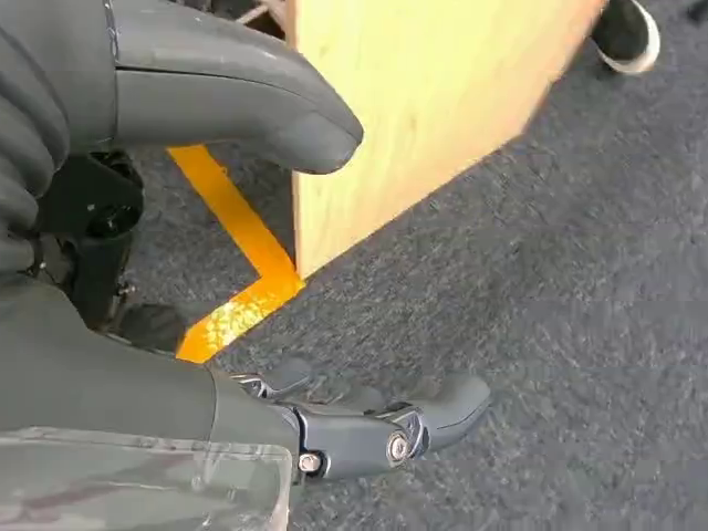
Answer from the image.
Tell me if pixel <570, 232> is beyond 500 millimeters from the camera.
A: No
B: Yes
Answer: B
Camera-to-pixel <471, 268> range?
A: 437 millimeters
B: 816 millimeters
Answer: B
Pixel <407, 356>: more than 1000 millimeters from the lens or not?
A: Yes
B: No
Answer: B
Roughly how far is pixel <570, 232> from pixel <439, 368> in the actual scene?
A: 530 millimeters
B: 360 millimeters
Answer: B
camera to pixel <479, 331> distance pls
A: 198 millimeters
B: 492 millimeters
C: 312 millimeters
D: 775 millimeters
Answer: D
